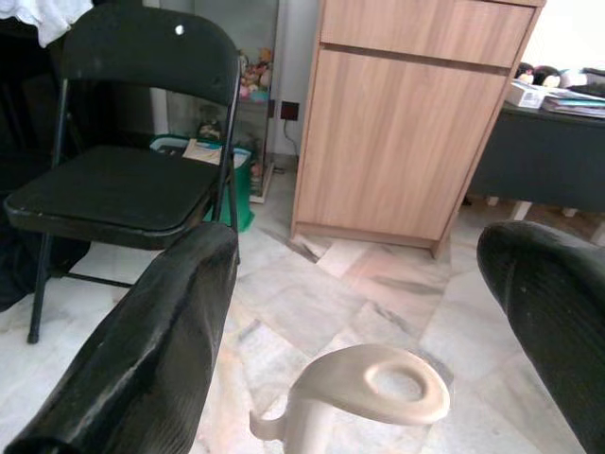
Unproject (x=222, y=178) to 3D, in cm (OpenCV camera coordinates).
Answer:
(-18.1, -9.3, 86.4)

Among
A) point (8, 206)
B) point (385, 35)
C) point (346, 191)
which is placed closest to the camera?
point (8, 206)

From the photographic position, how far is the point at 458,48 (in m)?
1.010

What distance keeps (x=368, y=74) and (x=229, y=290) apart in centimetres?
106.9

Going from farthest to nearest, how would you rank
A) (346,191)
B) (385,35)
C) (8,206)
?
(346,191)
(385,35)
(8,206)

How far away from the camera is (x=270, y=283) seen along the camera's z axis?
1175 mm

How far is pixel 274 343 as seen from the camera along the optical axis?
1.001 m

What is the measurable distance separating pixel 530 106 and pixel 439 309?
0.725 meters

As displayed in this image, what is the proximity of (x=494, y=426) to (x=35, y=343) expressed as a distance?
111.4cm

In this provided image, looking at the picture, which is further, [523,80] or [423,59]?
[523,80]

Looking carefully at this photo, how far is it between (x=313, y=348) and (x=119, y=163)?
67.0 centimetres

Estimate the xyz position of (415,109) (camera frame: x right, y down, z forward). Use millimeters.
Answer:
(326, -318, 1098)

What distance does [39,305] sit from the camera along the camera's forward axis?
2.947 ft

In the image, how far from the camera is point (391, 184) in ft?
4.036

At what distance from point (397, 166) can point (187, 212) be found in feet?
2.275

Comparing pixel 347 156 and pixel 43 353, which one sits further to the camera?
pixel 347 156

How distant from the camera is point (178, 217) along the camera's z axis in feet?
2.509

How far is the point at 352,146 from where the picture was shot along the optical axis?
1.169 metres

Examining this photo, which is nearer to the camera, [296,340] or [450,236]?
[296,340]

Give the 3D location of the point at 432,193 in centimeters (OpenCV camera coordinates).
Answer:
(42.2, -8.4, 123.8)

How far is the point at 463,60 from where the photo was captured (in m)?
1.023

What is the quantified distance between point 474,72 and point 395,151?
29.7 centimetres

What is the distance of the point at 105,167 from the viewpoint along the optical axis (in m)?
0.874
